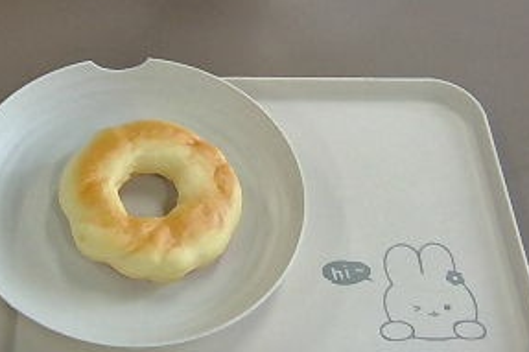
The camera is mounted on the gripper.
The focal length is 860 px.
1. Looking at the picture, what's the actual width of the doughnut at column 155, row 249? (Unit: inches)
4.0in
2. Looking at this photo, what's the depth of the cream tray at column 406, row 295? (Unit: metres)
0.493m
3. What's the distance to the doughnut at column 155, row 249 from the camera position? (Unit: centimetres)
46.9cm
